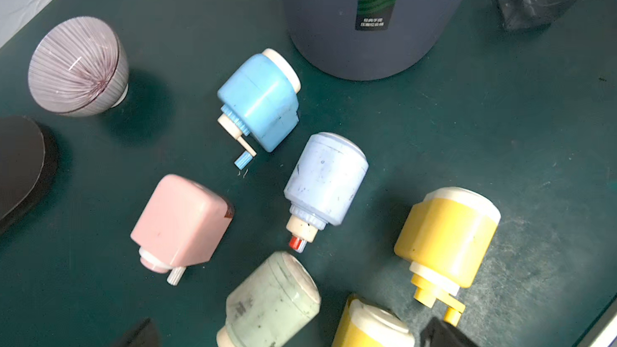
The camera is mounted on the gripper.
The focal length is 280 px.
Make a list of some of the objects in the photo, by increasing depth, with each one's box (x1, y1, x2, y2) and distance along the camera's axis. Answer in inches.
yellow bottle: [394, 187, 500, 326]; 8.1 in
pink bottle: [131, 174, 234, 285]; 9.5 in
blue bottle: [218, 49, 301, 170]; 9.8 in
pink ribbed cup: [28, 17, 128, 116]; 14.0 in

